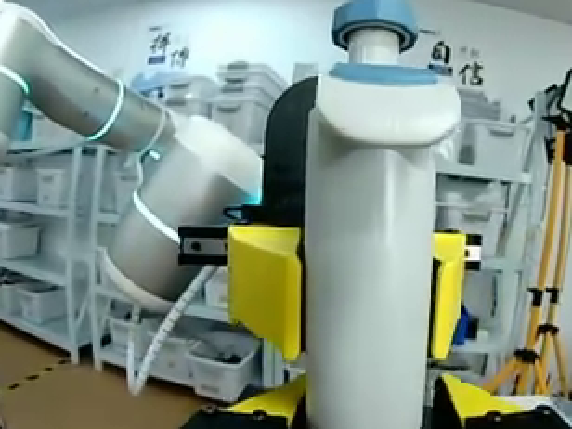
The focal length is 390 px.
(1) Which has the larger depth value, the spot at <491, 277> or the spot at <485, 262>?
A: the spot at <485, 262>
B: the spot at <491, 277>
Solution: B
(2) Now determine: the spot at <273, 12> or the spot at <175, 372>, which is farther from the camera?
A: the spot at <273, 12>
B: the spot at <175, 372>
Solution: A
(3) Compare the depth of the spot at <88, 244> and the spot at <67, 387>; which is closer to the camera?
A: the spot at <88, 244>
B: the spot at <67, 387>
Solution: B
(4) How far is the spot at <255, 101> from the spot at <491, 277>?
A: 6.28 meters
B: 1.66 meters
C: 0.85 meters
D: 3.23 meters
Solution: B
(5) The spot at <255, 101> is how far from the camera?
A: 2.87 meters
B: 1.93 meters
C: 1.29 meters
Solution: B
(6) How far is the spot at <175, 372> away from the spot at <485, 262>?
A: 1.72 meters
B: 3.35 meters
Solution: A
